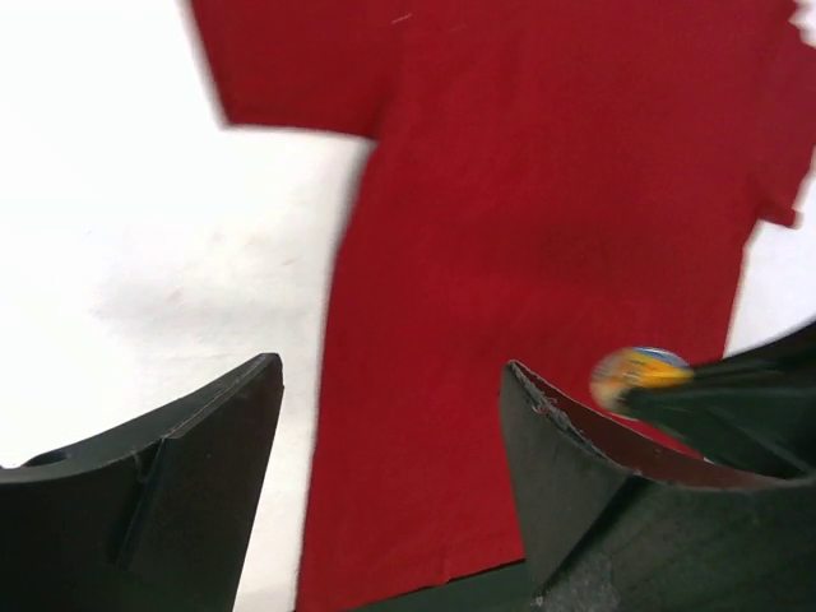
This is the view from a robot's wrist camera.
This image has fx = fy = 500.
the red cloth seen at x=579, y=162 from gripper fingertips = 346 mm
